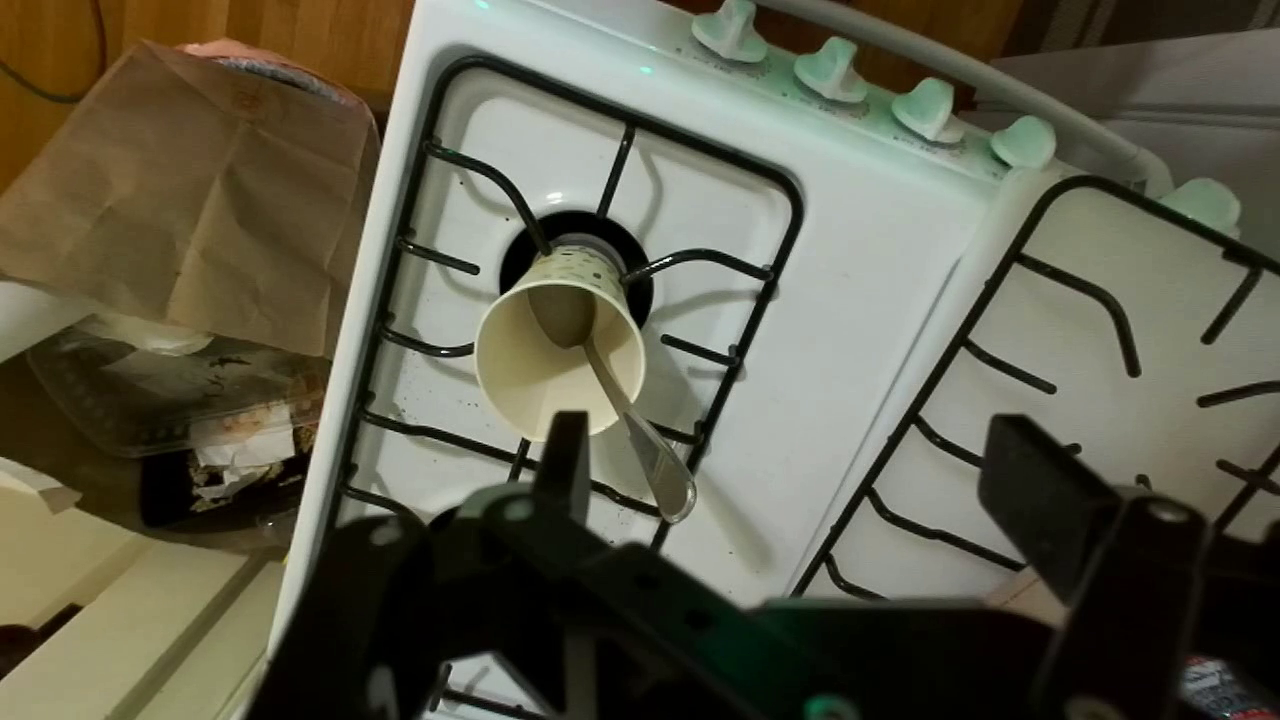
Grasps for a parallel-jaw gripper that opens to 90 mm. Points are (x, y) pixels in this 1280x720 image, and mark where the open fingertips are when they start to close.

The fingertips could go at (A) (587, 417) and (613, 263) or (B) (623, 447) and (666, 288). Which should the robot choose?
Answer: A

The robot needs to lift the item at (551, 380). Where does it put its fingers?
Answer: [[581, 404], [595, 250]]

